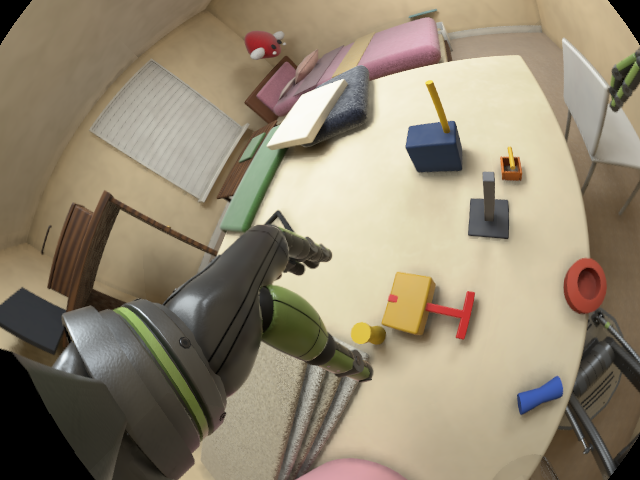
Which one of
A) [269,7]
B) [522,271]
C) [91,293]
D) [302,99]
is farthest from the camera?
[269,7]

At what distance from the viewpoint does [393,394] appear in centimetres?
42.9

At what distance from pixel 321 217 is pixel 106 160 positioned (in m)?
3.017

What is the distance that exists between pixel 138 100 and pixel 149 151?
0.791 metres

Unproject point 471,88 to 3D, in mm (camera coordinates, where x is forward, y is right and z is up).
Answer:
(620, 611, 611)

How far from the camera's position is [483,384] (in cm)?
31.8

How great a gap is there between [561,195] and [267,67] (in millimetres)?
4709

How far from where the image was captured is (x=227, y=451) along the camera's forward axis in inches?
19.40

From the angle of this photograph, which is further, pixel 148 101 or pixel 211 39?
pixel 211 39

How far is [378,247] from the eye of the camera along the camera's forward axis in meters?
0.634

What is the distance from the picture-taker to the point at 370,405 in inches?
17.57

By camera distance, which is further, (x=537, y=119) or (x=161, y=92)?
(x=161, y=92)

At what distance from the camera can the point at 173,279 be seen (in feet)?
8.806

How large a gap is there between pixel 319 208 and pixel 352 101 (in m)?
0.529

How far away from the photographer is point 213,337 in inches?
2.55

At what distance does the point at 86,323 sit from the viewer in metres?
0.034

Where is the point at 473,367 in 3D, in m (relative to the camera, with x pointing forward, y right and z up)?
(0.351, 0.329, -0.273)

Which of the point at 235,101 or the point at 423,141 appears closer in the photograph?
the point at 423,141

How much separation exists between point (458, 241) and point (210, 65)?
13.534 ft

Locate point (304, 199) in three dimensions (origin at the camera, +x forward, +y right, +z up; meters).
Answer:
(0.947, -0.066, 0.172)

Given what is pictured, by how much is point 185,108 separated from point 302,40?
7.291 ft

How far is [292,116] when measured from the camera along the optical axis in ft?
3.664

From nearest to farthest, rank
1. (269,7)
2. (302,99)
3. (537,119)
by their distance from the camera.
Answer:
(537,119), (302,99), (269,7)
